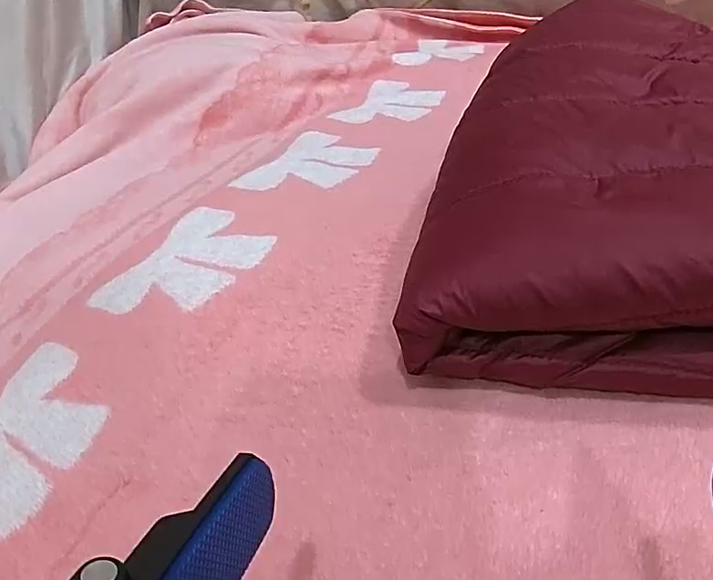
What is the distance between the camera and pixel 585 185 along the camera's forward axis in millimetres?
188

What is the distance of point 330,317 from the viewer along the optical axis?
10.32 inches

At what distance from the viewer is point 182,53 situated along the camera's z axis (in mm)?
599

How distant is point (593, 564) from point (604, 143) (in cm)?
15.6

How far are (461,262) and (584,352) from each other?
0.053 m

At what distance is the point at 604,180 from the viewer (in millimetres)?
188

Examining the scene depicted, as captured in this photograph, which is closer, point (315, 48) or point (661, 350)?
point (661, 350)

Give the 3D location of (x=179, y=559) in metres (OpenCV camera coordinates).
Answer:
(-0.031, 0.043, 0.082)

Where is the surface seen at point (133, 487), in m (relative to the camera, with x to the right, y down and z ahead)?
(-0.089, 0.073, 0.195)

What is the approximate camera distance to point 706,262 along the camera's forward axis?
0.490ft

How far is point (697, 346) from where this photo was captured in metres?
0.165

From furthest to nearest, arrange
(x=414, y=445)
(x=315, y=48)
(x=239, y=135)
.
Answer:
(x=315, y=48)
(x=239, y=135)
(x=414, y=445)

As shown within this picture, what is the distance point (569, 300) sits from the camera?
17.0cm

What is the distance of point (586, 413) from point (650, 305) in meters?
0.048

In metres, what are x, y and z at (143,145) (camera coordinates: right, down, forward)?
(-0.221, -0.141, 0.528)

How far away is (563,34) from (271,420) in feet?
0.836

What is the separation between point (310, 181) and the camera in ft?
1.340

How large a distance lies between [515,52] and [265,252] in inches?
7.23

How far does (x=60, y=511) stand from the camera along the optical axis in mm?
189

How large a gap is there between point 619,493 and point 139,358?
0.219 meters

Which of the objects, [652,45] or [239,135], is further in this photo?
[239,135]

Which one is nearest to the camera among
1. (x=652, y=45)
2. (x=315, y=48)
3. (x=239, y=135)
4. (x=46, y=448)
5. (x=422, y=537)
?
(x=422, y=537)

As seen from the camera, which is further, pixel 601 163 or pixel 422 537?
pixel 601 163
